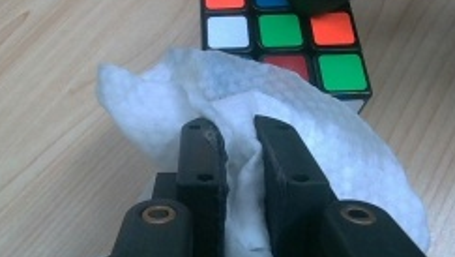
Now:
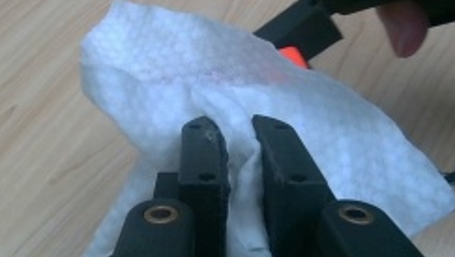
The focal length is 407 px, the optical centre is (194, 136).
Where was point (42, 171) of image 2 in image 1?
[60, 81]
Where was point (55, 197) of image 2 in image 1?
[75, 109]
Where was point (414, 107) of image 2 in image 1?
out of view
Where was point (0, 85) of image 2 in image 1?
out of view
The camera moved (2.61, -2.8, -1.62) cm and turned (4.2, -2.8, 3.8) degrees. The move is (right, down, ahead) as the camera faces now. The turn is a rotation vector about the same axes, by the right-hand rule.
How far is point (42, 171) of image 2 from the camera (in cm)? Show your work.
Same point in image 1: (60, 81)
Lens distortion: small
With the camera's turn undone = (60, 81) rotated by (-4.2, 2.8, -3.8) degrees = (80, 120)
Disparity in y = 120 - 171 = -51 px
Pixels from centre = 120 - 136 = -16 px
Depth = (focal length · move down - pixels from centre · move ahead) / disparity = (407 · (-2.8) - (-16) · (-1.62)) / (-51) = (-1139.6 - 25.92) / (-51) = -1165.52 / (-51) = 22.9 cm
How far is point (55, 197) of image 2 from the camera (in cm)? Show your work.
Same point in image 1: (75, 109)
Lens distortion: small
With the camera's turn undone = (75, 109) rotated by (-4.2, 2.8, -3.8) degrees = (96, 146)
Disparity in y = 146 - 197 = -51 px
Pixels from centre = 146 - 136 = 10 px
Depth = (focal length · move down - pixels from centre · move ahead) / disparity = (407 · (-2.8) - 10 · (-1.62)) / (-51) = (-1139.6 - (-16.2)) / (-51) = -1123.4 / (-51) = 22.0 cm
